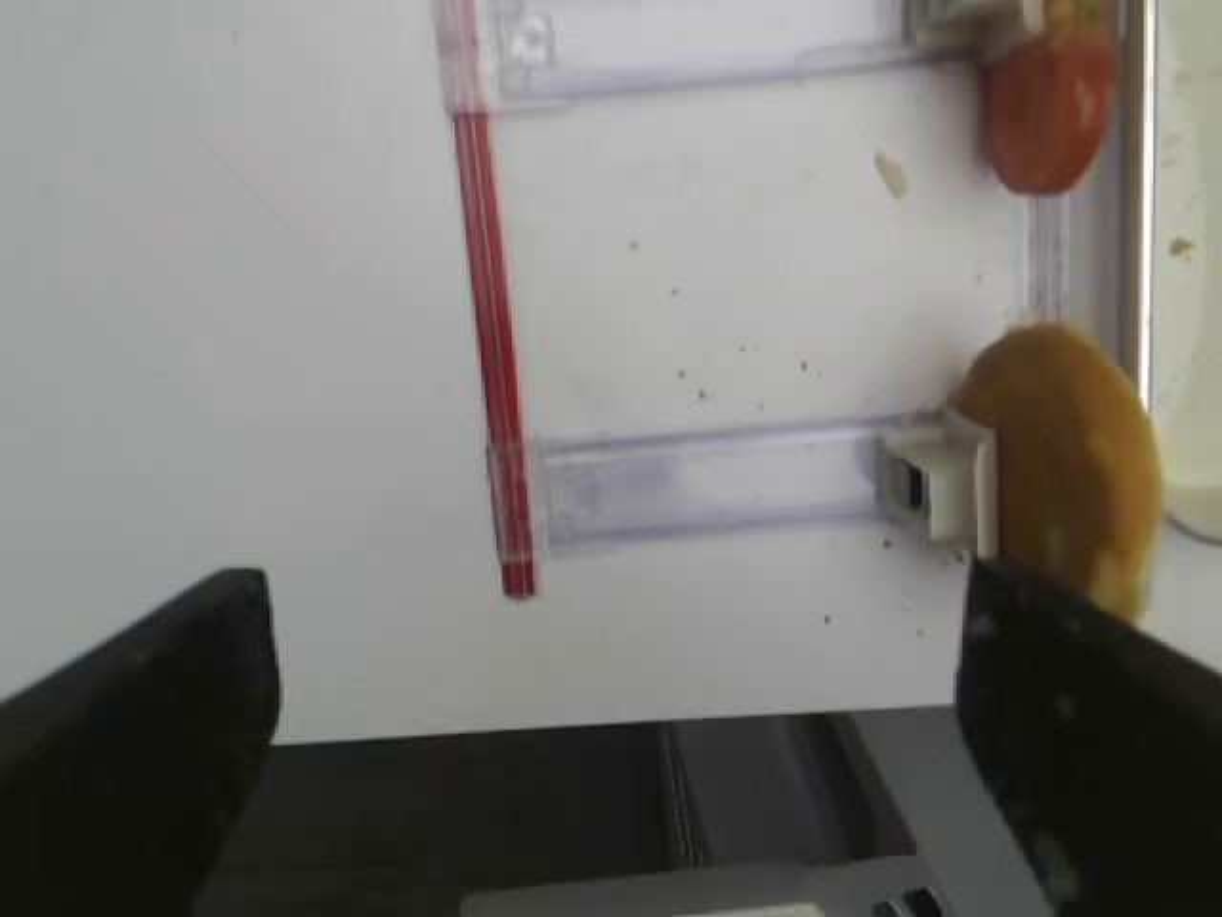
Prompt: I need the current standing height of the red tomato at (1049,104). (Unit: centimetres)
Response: 5.6

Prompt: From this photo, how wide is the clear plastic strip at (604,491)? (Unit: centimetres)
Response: 3.2

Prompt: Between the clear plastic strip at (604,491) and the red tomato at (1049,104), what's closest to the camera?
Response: red tomato

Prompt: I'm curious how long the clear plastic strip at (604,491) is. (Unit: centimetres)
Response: 10.4

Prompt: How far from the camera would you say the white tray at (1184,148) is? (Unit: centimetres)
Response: 27.3

